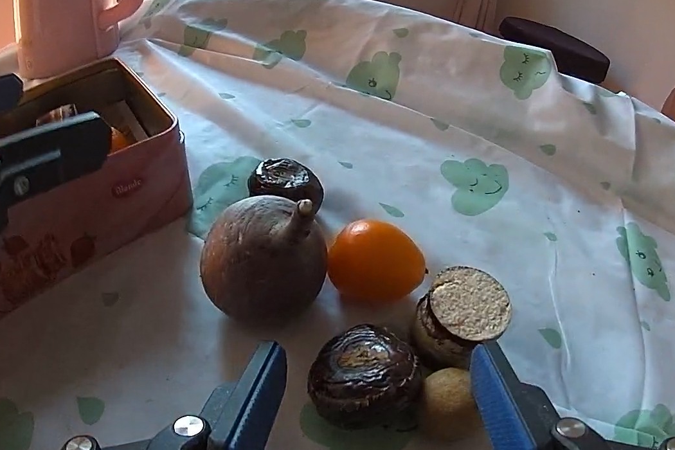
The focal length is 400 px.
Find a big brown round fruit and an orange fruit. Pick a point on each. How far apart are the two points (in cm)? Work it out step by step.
Big brown round fruit: pixel (263, 257), depth ≈ 12.5 cm
Orange fruit: pixel (375, 260), depth ≈ 15.2 cm
Gap across the image ≈ 3.6 cm
Depth gap = 15.2 - 12.5 = 2.7 cm
Distance = √(gap across the image² + depth gap²) = √(3.6² + 2.7²) = 4.5 cm
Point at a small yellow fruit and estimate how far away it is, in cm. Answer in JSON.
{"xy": [449, 402], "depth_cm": 11.6}
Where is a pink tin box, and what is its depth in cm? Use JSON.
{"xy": [69, 222], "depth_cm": 12.9}
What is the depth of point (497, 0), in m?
2.007
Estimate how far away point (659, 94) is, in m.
1.659
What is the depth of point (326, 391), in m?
0.113
